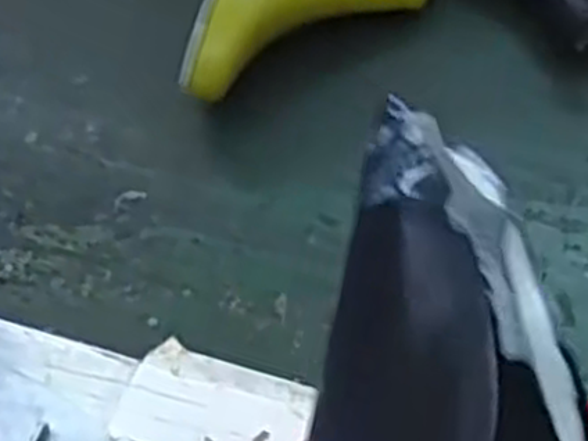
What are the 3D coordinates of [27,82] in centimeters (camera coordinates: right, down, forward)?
(-17.7, -9.2, 70.9)

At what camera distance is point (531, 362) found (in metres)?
0.286

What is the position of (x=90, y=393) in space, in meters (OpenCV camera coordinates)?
(-0.098, 0.084, 0.518)

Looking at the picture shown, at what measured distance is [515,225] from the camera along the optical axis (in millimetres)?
296

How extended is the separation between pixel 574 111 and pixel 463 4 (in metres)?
0.107

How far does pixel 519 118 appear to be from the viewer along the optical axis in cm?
65.1

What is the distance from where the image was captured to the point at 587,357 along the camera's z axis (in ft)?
1.778

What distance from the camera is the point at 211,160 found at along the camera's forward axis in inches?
25.75

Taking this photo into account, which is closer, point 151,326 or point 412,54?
point 151,326

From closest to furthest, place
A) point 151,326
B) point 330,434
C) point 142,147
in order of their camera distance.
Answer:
point 330,434 < point 151,326 < point 142,147

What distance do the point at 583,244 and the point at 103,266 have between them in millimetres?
271

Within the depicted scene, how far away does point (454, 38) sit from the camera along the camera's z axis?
0.691 metres

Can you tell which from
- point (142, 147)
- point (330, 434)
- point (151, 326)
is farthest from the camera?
point (142, 147)

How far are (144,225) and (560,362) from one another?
1.241 feet

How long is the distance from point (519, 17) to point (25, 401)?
396 millimetres

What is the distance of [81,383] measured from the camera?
20.53 inches

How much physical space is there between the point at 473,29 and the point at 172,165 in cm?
21.6

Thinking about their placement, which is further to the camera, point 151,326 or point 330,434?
point 151,326

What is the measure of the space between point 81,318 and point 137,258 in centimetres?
4.6

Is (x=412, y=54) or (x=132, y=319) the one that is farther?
(x=412, y=54)

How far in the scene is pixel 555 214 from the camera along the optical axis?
0.599 m

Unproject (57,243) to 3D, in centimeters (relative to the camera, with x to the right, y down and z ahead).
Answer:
(-13.8, 1.3, 62.4)

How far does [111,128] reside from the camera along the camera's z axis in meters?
0.678
